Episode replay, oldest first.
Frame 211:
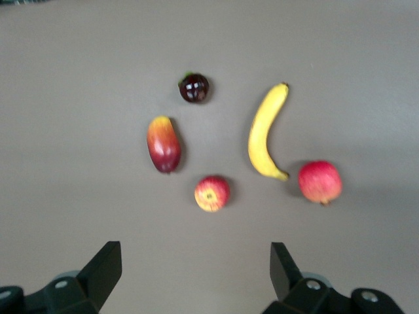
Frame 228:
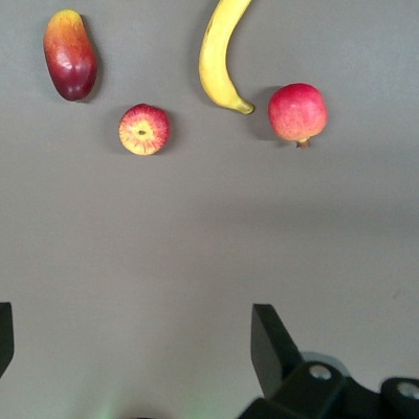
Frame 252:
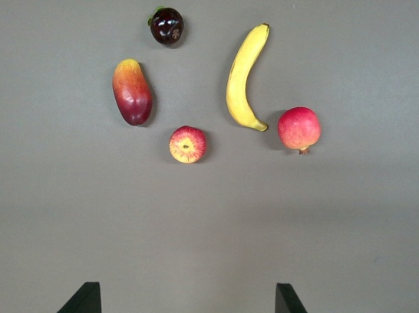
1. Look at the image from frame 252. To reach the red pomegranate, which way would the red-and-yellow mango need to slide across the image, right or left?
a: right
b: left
a: right
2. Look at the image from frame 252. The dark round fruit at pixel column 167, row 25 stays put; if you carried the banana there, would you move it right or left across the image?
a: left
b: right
a: left
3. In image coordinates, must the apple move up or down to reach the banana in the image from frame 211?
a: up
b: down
a: up
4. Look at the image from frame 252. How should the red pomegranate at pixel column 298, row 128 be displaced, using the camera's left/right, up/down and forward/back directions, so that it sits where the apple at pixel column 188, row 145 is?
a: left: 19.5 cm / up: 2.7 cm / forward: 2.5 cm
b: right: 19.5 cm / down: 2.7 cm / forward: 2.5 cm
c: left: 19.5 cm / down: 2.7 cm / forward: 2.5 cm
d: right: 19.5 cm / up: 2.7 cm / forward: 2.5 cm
c: left: 19.5 cm / down: 2.7 cm / forward: 2.5 cm
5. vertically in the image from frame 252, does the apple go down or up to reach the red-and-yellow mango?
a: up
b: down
a: up
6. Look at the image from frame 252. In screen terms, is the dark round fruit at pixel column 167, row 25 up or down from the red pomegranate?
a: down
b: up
b: up
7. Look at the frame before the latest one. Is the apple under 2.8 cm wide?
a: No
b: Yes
a: No
